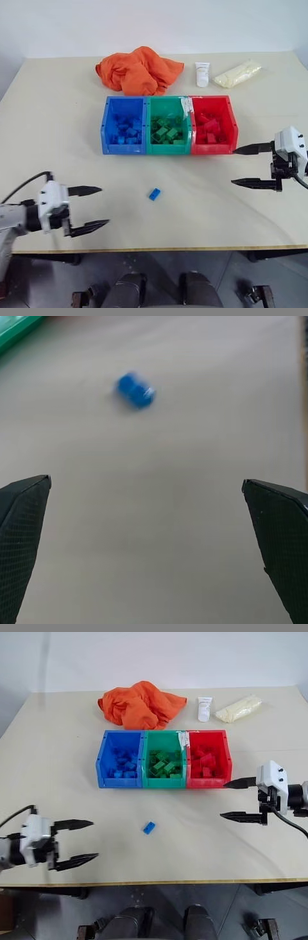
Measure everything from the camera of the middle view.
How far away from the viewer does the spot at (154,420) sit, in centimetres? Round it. ~20 cm
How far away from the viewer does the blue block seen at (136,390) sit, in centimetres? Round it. ~21 cm
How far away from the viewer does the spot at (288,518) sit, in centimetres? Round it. ~8 cm
